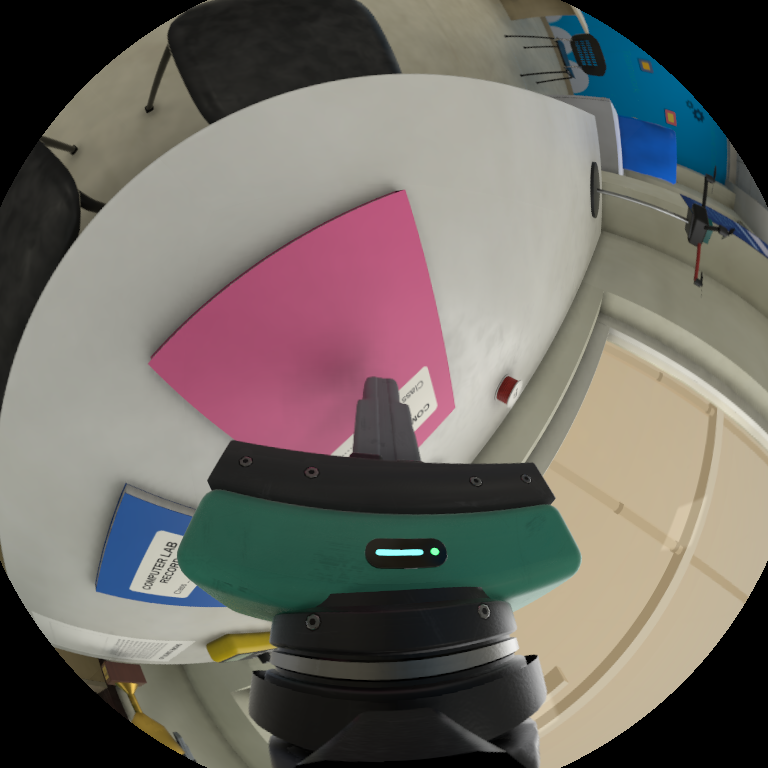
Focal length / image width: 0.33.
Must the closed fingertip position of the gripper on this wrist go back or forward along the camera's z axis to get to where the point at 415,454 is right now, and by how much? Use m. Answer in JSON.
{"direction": "back", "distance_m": 0.065}

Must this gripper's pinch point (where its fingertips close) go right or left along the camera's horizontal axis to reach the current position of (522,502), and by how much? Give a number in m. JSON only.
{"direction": "right", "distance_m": 0.046}

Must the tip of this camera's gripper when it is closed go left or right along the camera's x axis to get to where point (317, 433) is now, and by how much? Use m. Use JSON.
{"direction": "left", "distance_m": 0.043}

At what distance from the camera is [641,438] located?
2032 millimetres

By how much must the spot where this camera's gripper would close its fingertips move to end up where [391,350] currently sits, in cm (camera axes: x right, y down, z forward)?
(0.8, -2.9, 1.8)

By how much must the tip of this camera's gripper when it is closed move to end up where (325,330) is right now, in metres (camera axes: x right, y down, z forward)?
(-0.030, -0.035, -0.025)

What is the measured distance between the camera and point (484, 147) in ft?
0.499

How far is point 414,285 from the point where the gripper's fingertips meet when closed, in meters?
0.077

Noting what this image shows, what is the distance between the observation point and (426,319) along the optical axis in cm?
19.3

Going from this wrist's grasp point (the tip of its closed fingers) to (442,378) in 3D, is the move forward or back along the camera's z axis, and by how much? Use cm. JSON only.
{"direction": "forward", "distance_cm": 8.3}

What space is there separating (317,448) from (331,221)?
5.83 inches

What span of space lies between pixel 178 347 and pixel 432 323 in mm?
176

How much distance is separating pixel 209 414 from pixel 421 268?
162mm

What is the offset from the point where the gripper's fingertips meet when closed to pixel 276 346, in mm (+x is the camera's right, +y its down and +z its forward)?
(-53, -24, -40)

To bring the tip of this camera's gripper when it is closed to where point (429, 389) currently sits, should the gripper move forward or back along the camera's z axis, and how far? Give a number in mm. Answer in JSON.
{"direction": "forward", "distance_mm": 76}

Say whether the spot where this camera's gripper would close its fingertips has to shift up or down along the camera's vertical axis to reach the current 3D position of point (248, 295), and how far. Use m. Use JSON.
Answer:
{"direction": "up", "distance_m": 0.046}

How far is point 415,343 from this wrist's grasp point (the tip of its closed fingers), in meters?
0.056

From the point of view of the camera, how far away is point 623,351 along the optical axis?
2737 millimetres

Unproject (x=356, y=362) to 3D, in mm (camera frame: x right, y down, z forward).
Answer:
(-18, -14, 166)

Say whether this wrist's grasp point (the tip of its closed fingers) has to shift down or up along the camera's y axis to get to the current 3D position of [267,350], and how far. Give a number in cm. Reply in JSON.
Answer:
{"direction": "up", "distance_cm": 2.2}
